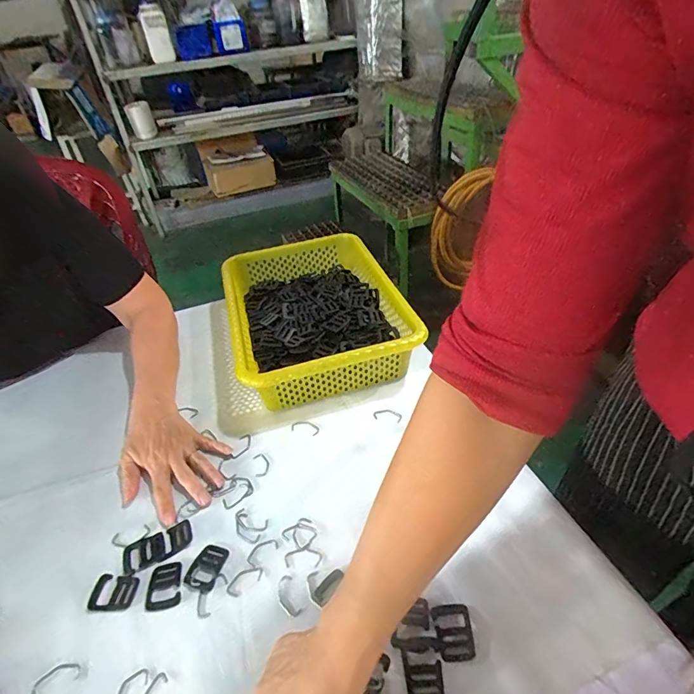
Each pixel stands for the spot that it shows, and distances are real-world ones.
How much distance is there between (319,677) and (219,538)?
0.723 ft

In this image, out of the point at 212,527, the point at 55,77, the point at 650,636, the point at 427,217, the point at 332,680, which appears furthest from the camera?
the point at 55,77

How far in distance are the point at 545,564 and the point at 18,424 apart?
694 millimetres

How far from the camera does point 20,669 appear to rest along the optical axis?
37.6 cm

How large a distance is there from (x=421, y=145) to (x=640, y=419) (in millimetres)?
2053

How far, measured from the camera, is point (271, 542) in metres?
0.450

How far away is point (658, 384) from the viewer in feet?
1.185

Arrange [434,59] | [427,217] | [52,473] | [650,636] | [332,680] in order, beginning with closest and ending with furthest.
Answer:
[332,680] → [650,636] → [52,473] → [427,217] → [434,59]

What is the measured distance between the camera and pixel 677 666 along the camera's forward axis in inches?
13.32

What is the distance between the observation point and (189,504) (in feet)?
1.603

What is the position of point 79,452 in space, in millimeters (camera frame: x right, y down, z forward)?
(-351, 139, 562)

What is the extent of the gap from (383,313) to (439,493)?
448 mm

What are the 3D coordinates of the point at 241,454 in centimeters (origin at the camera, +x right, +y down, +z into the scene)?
(-13.4, 13.6, 54.1)

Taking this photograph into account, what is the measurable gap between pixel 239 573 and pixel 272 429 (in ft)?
0.601

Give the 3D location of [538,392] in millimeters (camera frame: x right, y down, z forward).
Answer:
(106, 25, 236)

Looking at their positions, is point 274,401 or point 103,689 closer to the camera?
point 103,689

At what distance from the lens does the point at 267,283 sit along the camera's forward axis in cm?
80.0

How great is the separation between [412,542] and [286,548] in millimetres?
229

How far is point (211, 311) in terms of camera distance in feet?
2.630

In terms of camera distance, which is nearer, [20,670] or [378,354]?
[20,670]

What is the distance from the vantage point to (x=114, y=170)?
2265 millimetres

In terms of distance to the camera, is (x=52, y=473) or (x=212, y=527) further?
(x=52, y=473)

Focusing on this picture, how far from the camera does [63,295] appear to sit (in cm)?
82.4
